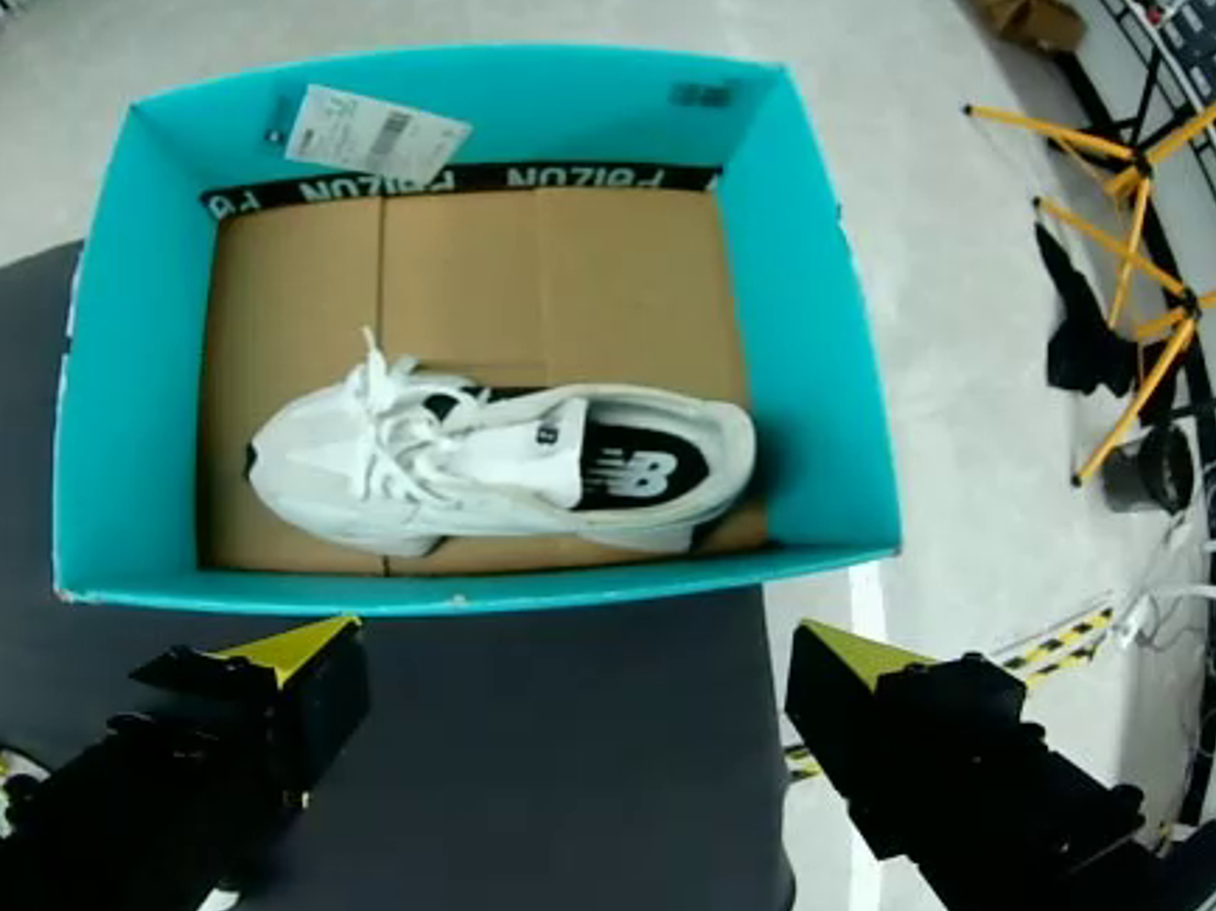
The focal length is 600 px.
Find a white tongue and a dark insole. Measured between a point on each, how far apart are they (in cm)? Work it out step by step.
White tongue: pixel (536, 458), depth ≈ 27.2 cm
Dark insole: pixel (637, 466), depth ≈ 30.7 cm
Offset across the image ≈ 5.0 cm
Depth offset = 30.7 − 27.2 = 3.5 cm
Straight-line distance = √(offset across the image² + depth offset²) = √(5.0² + 3.5²) = 6.1 cm
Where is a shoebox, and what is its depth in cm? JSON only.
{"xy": [542, 214], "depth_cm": 41.6}
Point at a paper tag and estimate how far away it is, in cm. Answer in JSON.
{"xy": [343, 130], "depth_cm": 32.1}
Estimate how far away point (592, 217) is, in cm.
41.9
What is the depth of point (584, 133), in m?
0.357
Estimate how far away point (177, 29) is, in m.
1.337
